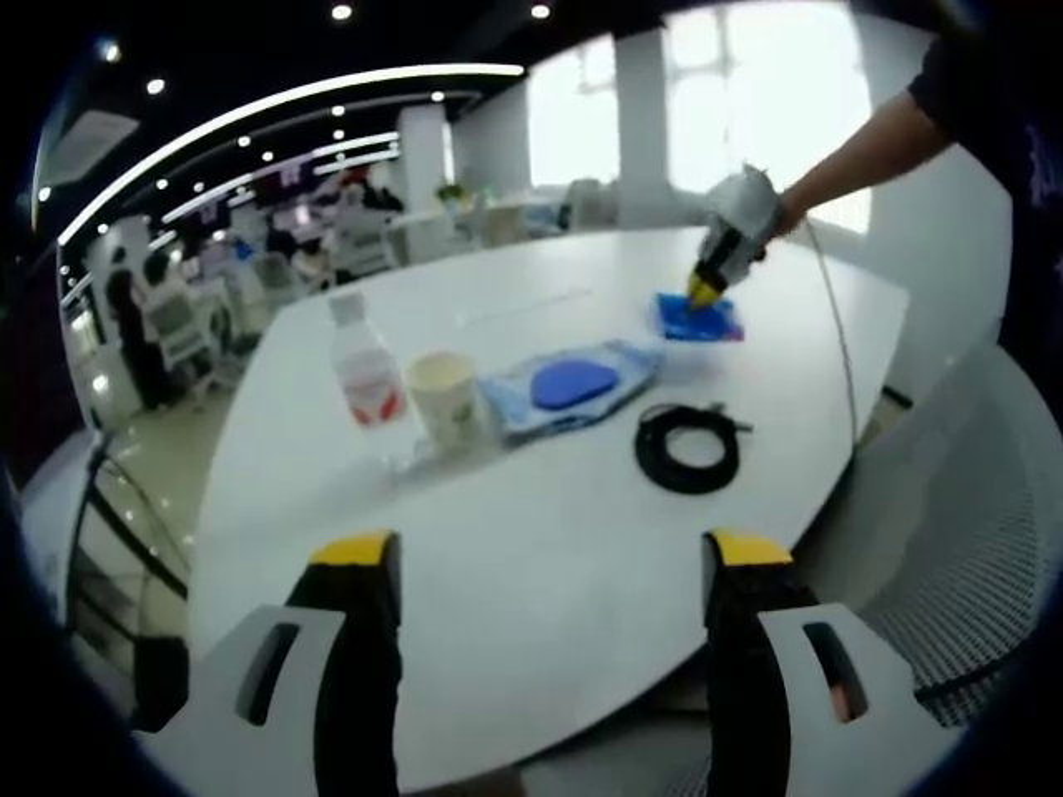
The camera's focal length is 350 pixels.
**If someone behind the camera can't find the blue tissue pack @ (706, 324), should I say check to the right or left of the paper cup?
A. right
B. left**
A. right

**If the camera were centred on the blue tissue pack and should pan to centre the paper cup, which pan direction would be an error, right or left?
A. left
B. right**
B. right

